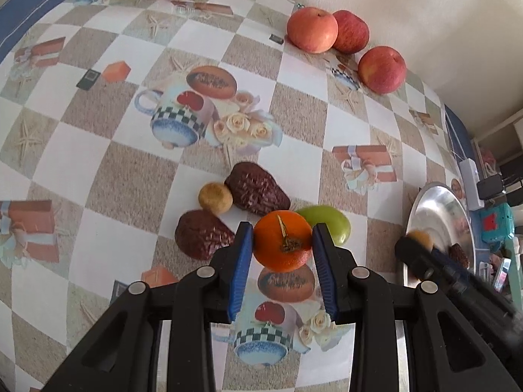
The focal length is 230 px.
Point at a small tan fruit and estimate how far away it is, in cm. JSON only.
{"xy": [214, 195], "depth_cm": 16.1}
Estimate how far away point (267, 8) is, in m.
0.32
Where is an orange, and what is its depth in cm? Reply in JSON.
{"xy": [283, 249], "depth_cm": 11.7}
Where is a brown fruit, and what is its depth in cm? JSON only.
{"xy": [256, 191], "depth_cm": 16.8}
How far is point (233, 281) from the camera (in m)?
0.07
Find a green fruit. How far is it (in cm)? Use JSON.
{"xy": [321, 214], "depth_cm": 18.2}
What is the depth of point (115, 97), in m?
0.17
